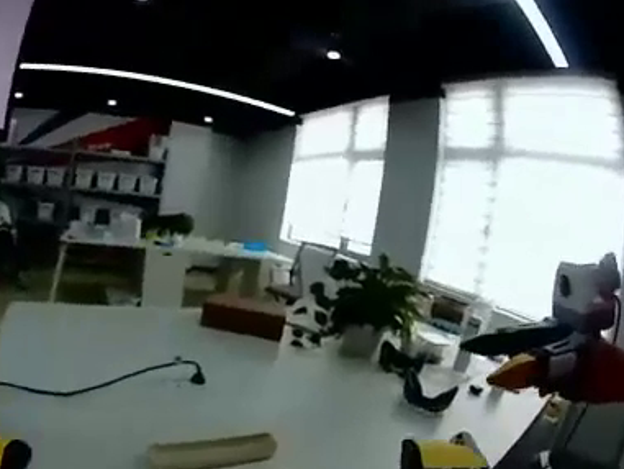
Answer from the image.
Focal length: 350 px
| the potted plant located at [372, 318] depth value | 118 cm |
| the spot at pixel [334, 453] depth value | 59 cm |
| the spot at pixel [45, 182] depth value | 444 cm |
